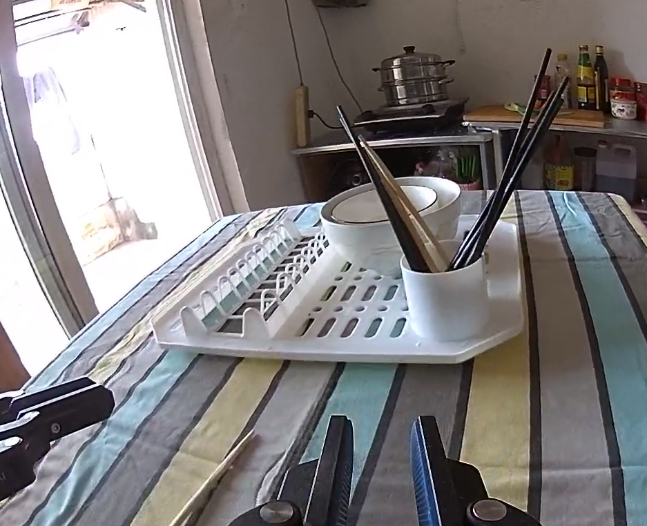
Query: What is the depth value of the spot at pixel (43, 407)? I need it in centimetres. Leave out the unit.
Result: 16.3
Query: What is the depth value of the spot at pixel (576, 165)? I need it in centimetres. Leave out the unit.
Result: 134.3
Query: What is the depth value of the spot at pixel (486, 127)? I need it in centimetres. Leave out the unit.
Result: 117.9
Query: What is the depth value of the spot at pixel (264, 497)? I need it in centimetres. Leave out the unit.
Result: 23.7
